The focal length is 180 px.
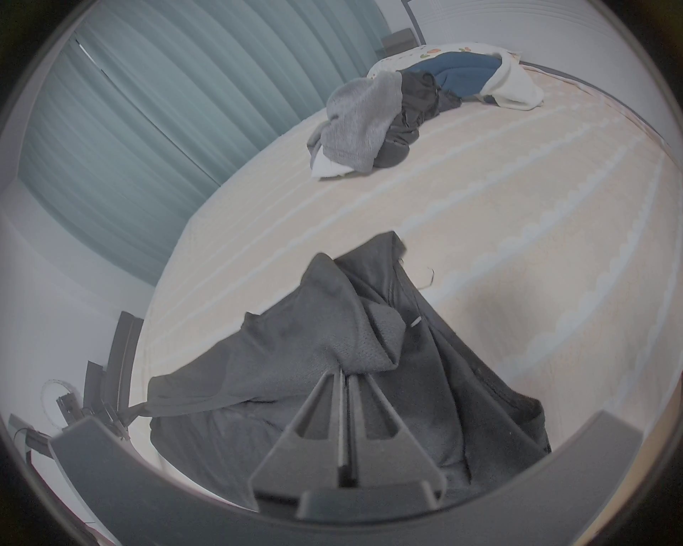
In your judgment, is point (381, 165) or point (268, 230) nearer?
point (381, 165)

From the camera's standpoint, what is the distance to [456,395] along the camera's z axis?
85 millimetres

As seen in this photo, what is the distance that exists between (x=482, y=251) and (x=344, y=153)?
20.9 centimetres

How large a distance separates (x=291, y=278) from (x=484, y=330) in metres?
0.200

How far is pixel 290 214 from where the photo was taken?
0.304 meters

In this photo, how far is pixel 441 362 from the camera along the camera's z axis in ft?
0.328

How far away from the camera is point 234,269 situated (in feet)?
1.023

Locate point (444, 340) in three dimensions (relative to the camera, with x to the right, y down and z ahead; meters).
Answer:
(0.068, 0.044, 0.109)

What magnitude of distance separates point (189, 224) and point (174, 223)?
19.20 inches

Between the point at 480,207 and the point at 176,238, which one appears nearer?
the point at 480,207

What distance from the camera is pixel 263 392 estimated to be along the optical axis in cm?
13.5

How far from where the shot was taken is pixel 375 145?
8.42 inches

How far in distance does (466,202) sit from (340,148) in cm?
17.6

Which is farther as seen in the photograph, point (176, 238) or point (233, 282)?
point (176, 238)

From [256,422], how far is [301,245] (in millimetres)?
208

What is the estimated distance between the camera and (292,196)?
0.334m

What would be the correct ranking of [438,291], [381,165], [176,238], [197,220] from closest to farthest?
[438,291]
[381,165]
[197,220]
[176,238]

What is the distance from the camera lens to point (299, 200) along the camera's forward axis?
31.2 cm

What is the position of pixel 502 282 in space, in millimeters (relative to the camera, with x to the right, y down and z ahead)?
(122, 7, 112)

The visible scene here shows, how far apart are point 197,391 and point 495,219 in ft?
1.288

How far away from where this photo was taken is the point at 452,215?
0.159m

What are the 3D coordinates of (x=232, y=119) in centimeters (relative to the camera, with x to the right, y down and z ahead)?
(-72.2, -102.3, 88.6)

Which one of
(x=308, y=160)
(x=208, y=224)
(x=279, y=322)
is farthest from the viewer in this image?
(x=208, y=224)
